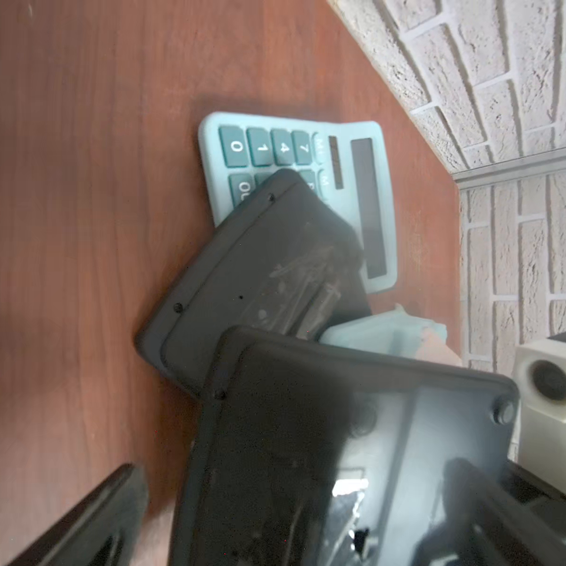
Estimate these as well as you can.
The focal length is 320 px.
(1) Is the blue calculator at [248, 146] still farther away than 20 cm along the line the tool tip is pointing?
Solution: Nope
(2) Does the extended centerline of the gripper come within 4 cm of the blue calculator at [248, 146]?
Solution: Nope
